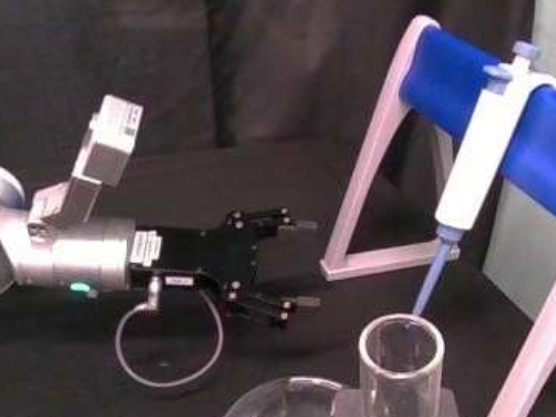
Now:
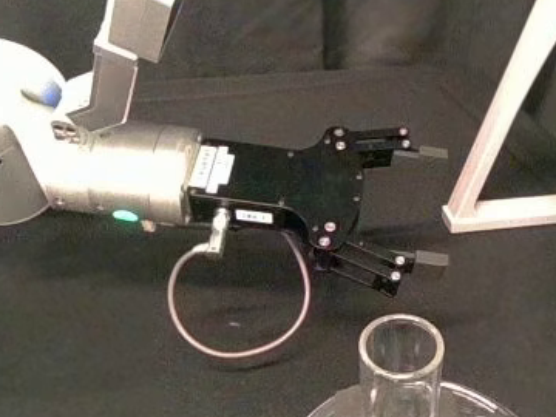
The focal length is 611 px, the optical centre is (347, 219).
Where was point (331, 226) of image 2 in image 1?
[236, 284]
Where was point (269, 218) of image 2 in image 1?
[190, 281]
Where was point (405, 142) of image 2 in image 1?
[286, 219]
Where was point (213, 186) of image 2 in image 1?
[148, 261]
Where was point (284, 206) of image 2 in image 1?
[201, 272]
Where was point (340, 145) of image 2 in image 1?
[239, 225]
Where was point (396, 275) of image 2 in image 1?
[284, 315]
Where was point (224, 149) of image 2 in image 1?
[153, 232]
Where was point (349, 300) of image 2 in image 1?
[251, 337]
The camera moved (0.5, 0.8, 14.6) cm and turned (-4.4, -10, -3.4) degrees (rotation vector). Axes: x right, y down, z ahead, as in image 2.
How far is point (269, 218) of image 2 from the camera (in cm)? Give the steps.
In image 1: (190, 281)
Lens distortion: small
Corrected for the turn = (190, 281) rotated by (4.4, 10, 3.4) degrees = (298, 227)
Parallax in x = 298 - 269 = 29 px
Pixels from centre = 298 - 347 = -49 px
Depth = (focal length * move right - pixels from centre * move ahead) / parallax = (611 * 0.5 - (-49) * 14.6) / 29 = (305.5 - (-715.4)) / 29 = 1020.9 / 29 = 35.2 cm
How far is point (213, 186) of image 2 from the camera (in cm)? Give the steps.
In image 1: (148, 261)
Lens distortion: small
Corrected for the turn = (148, 261) rotated by (4.4, 10, 3.4) degrees = (260, 205)
Parallax in x = 260 - 213 = 47 px
Pixels from centre = 260 - 347 = -87 px
Depth = (focal length * move right - pixels from centre * move ahead) / parallax = (611 * 0.5 - (-87) * 14.6) / 47 = (305.5 - (-1270.2)) / 47 = 1575.7 / 47 = 33.5 cm
